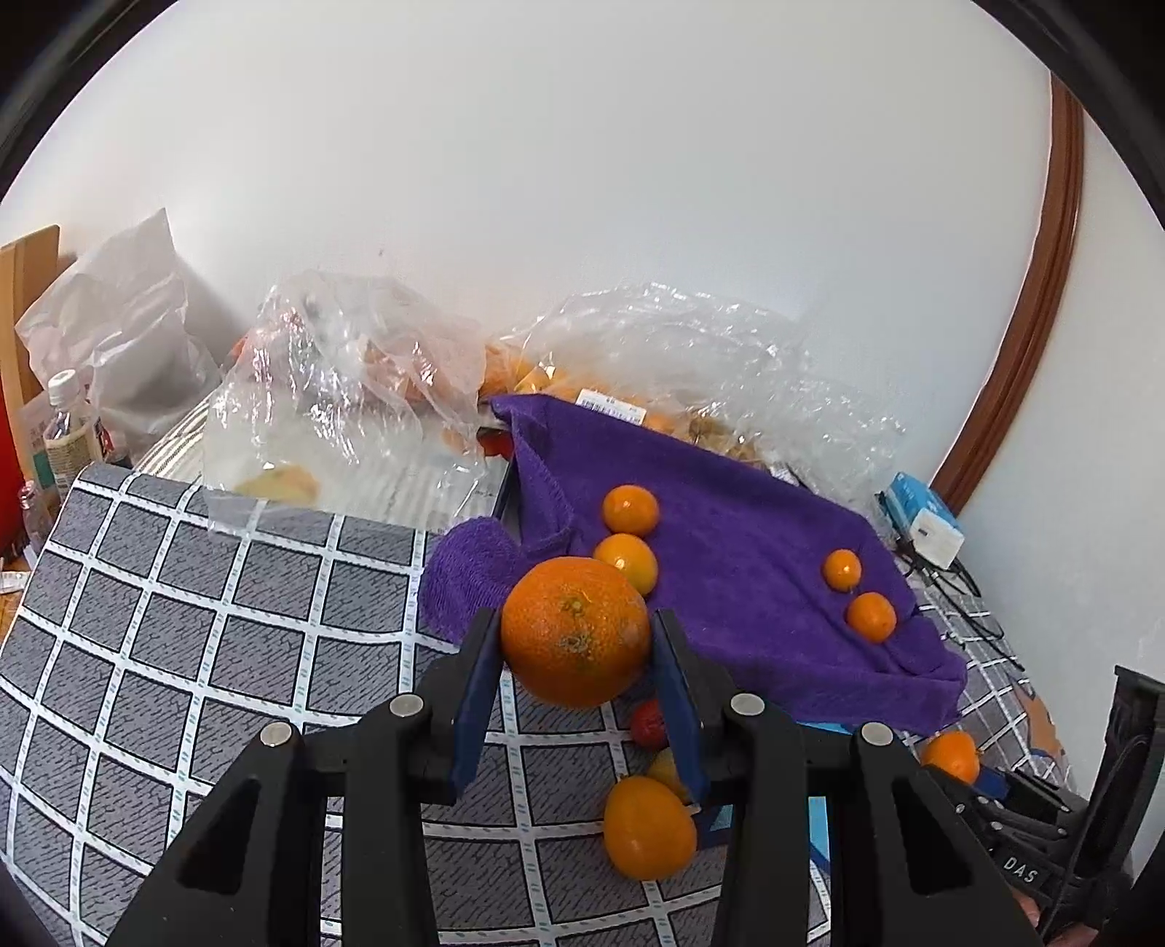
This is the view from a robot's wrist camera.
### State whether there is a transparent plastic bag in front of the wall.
Yes, there is.

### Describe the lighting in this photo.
The scene is brightly and fairly evenly lit.

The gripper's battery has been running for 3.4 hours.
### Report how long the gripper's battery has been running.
3.4 hours

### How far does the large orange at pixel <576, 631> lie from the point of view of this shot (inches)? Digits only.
4.0

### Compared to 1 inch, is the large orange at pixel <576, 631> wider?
Yes.

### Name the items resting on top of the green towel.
The towel is purple; orange fruits are on it.

